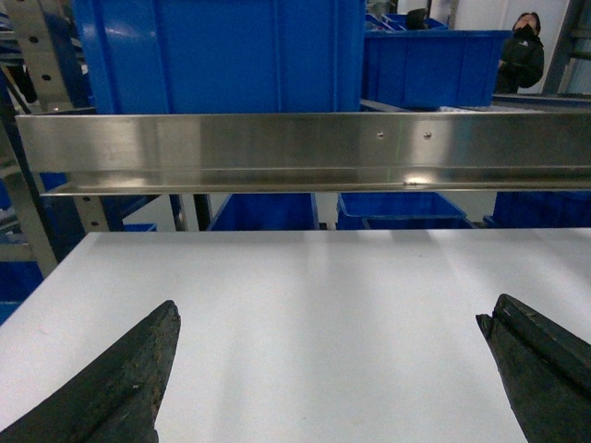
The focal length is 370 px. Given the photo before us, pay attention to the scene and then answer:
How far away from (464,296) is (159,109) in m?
0.430

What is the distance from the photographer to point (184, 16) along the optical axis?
41.0cm

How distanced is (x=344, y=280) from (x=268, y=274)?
0.096 metres

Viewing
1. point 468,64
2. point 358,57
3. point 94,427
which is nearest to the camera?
point 94,427

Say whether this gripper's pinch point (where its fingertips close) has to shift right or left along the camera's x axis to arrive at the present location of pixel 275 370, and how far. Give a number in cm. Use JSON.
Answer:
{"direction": "left", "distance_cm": 3.5}

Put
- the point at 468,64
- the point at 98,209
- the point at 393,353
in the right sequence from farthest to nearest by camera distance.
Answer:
the point at 468,64 > the point at 98,209 > the point at 393,353

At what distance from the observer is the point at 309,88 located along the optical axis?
44.7 centimetres

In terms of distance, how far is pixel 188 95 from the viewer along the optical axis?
0.452 meters

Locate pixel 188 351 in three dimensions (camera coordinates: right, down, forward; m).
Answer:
(-0.113, 0.118, 0.365)

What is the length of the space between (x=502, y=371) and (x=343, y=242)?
0.442 metres

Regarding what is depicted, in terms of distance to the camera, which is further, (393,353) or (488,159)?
(488,159)

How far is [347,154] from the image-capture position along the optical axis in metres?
0.454

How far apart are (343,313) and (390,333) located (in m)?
0.055

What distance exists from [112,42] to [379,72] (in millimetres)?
630

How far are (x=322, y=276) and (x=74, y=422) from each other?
0.412 meters

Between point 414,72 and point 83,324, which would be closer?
point 83,324

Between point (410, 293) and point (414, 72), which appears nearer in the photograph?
point (410, 293)

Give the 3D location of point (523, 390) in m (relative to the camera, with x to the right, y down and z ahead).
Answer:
(0.053, 0.039, 0.090)

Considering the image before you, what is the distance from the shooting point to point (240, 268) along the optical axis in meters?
0.484

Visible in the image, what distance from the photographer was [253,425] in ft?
0.980

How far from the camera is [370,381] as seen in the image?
33.5 centimetres

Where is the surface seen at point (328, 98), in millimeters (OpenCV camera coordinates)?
(29, -161, 454)

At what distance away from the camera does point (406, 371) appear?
344mm

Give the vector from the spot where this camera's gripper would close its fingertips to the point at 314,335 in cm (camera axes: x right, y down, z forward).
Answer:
(0.1, 8.5, 28.2)

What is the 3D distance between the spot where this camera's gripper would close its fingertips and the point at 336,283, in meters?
0.358

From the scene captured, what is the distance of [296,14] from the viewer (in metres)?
0.411

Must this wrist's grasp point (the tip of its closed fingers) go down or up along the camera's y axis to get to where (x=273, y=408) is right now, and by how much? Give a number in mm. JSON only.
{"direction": "down", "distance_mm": 127}
